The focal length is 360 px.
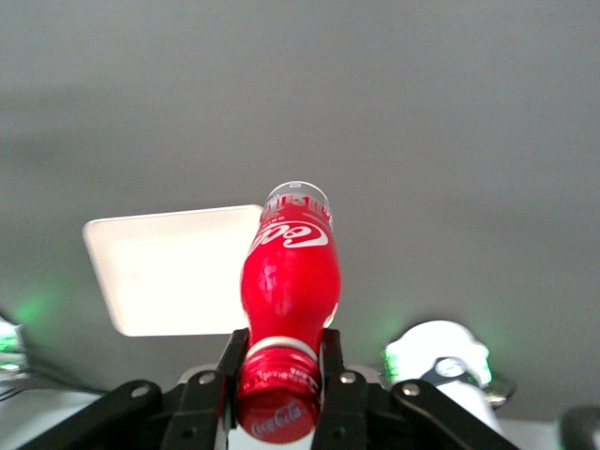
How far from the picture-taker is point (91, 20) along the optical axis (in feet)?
1.818

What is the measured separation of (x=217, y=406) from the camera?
0.323ft

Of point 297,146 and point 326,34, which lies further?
point 297,146

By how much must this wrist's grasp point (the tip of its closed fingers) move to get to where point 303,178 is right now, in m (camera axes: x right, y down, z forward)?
(0.008, -0.134, 0.464)

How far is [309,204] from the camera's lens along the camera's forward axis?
0.676 feet

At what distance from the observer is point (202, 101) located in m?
0.585

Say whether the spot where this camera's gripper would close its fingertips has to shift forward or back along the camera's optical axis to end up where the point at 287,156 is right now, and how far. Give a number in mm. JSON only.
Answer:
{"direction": "forward", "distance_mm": 451}

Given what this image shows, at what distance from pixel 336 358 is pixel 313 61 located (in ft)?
1.688

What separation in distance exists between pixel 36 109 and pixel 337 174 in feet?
1.751

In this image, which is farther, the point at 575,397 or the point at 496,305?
the point at 575,397

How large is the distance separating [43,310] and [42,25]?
583 millimetres

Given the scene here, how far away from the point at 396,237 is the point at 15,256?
2.544 ft

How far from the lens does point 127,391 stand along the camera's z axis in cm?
10.3

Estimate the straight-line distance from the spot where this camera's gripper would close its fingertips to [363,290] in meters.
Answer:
0.555

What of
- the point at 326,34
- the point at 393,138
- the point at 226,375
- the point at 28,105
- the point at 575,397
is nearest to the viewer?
the point at 226,375

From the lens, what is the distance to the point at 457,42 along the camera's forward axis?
0.515 metres

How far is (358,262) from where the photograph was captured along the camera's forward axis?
67.1 cm

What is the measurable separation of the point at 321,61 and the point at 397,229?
304 mm

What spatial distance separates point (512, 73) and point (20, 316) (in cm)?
108.1

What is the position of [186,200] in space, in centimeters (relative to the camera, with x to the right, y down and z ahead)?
(-21.5, -4.6, 65.7)

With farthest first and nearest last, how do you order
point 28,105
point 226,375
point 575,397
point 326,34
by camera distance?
point 575,397 → point 28,105 → point 326,34 → point 226,375

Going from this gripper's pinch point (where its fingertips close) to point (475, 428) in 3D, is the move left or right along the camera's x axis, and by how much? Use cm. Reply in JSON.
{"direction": "right", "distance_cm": 5.0}

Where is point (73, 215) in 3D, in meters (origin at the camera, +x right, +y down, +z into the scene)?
(-0.447, -0.020, 0.694)

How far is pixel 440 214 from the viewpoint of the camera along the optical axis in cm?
61.8

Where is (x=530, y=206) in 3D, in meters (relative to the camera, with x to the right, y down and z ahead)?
(0.376, -0.031, 0.596)

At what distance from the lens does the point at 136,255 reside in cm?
71.6

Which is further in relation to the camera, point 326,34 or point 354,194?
point 354,194
